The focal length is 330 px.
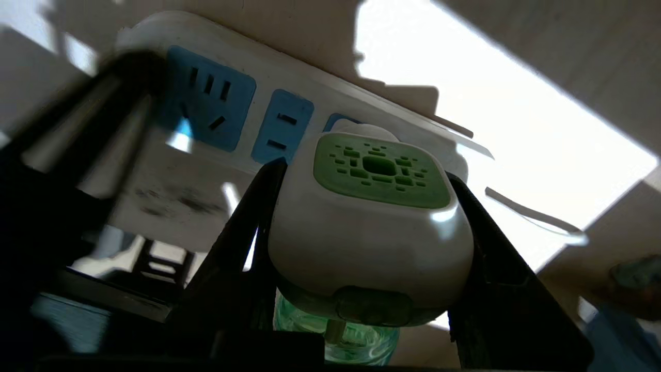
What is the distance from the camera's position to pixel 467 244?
7.9 centimetres

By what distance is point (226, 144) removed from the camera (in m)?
0.140

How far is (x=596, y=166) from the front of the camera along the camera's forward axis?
0.200 m

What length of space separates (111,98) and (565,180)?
0.775 ft

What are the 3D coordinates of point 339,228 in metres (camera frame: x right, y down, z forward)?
(0.001, 0.009, 0.074)

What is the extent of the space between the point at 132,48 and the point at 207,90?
0.101 feet

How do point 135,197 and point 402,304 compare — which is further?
point 135,197

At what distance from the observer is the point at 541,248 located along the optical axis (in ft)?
0.756

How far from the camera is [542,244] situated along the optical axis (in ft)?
0.751

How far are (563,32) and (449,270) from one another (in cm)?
14.9

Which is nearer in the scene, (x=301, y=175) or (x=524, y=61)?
(x=301, y=175)

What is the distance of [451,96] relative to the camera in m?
0.167

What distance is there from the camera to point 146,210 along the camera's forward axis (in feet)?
0.630

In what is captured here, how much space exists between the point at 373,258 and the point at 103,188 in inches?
6.88

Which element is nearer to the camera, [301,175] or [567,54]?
[301,175]

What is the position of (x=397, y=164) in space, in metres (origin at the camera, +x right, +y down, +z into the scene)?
(0.018, -0.006, 0.093)

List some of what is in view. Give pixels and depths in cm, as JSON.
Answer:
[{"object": "power strip", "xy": [140, 31], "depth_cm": 12.3}]

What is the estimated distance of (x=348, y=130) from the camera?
0.120 meters
